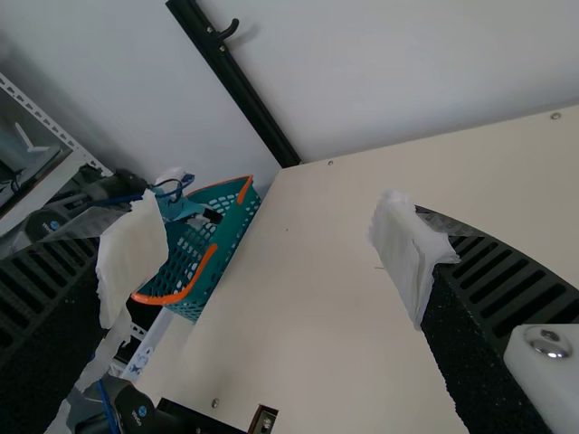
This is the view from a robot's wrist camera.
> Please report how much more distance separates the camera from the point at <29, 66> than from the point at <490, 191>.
58.8 cm
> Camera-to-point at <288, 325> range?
59.8 cm
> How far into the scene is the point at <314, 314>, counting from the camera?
58.3 cm
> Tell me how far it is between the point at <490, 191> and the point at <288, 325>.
39.2 cm
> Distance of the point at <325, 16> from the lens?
67.5 cm
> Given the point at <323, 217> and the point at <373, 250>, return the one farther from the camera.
The point at <323, 217>
